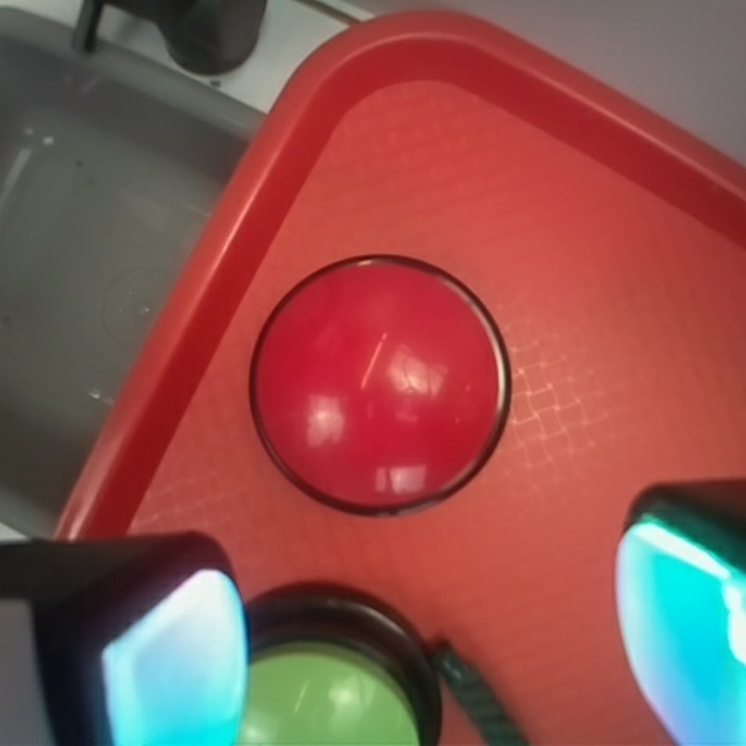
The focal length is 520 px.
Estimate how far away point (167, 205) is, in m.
0.234
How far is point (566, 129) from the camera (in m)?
0.181
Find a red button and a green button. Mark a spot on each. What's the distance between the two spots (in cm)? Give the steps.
Red button: pixel (379, 373), depth ~ 14.7 cm
Green button: pixel (314, 692), depth ~ 14.3 cm
Difference in the image plane ~ 9.3 cm
Depth difference = 14.7 - 14.3 = 0.4 cm
Distance = sqrt(difference in the image plane**2 + depth difference**2) = sqrt(9.3**2 + 0.4**2) = 9.3 cm
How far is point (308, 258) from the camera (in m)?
0.177
